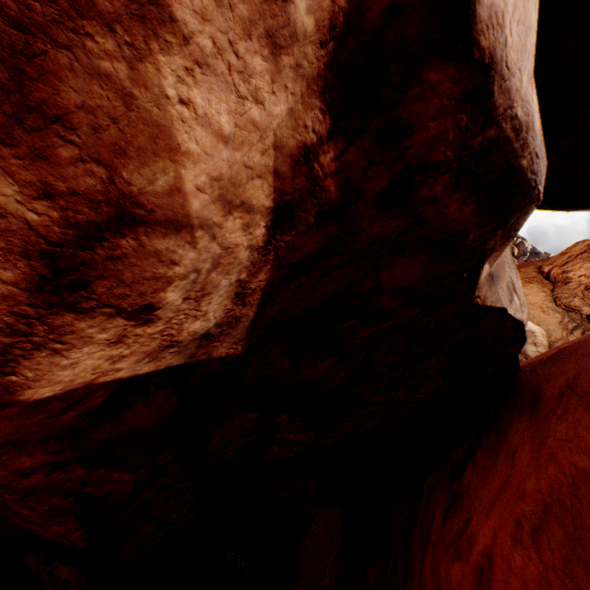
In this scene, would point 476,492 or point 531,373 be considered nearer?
point 476,492

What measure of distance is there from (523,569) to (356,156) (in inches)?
118

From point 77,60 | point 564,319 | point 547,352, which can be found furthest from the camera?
point 564,319

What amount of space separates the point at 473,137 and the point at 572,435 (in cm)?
231

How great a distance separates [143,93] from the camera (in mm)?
1285

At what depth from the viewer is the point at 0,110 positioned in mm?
1138

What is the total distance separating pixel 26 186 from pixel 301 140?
4.89 ft

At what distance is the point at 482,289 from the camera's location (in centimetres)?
371

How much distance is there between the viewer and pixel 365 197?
241cm

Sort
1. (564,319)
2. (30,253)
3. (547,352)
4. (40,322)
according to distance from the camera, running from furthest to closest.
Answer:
(564,319)
(547,352)
(40,322)
(30,253)

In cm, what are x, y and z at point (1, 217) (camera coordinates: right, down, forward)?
(-132, -35, 133)

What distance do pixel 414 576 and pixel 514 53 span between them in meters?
5.32

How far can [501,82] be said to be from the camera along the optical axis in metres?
2.11

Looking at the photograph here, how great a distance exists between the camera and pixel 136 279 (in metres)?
1.80

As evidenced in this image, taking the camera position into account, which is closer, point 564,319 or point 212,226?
point 212,226

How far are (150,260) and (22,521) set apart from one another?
4463mm

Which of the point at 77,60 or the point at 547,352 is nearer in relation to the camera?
the point at 77,60

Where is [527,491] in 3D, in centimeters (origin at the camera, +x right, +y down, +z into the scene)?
(171, 144, 216)

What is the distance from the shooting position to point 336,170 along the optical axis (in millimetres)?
2195

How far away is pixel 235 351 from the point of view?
322cm

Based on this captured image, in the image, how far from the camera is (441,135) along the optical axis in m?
2.20

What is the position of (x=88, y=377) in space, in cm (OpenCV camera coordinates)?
(-156, 62, 223)

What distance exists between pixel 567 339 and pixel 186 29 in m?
45.7
